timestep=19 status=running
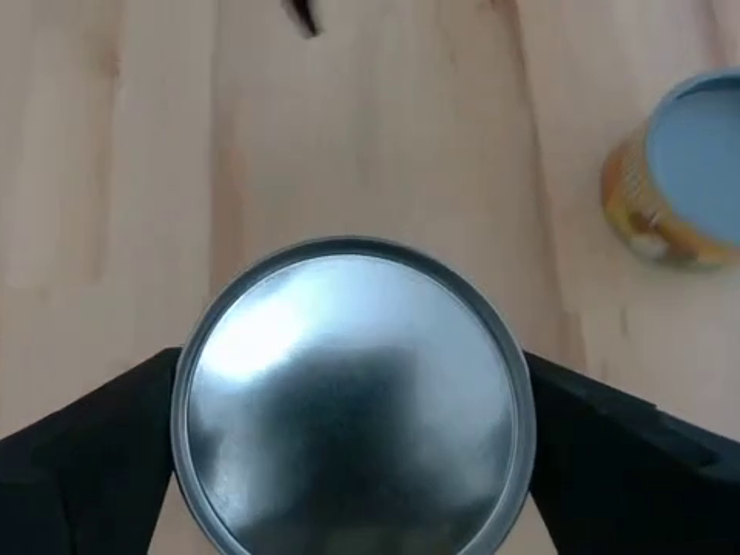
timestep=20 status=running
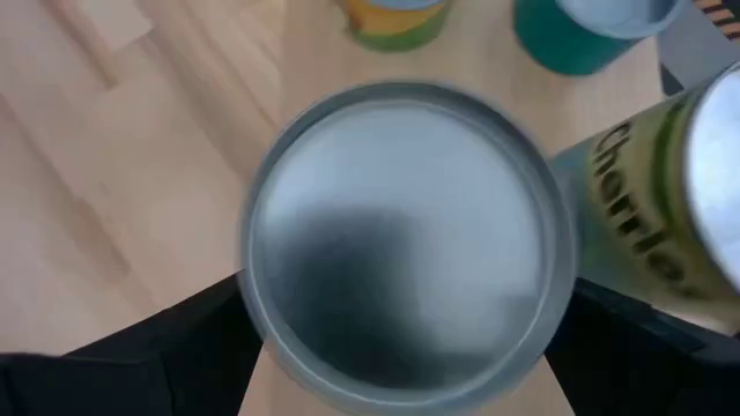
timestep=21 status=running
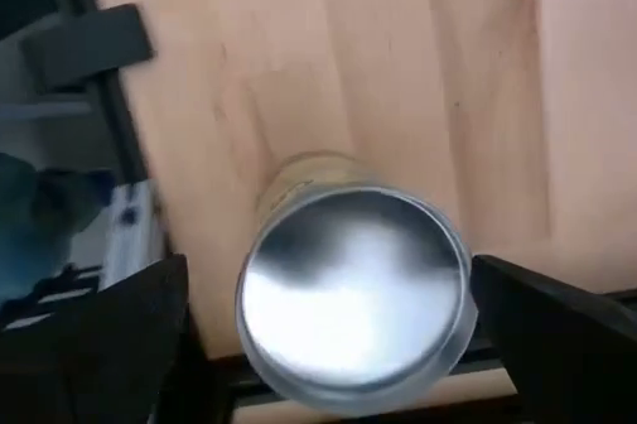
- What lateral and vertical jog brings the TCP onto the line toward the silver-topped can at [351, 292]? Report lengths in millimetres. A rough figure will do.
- 4 mm to the right, 9 mm down
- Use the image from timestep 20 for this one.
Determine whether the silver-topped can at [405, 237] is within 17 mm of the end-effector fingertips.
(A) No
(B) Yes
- (A) No
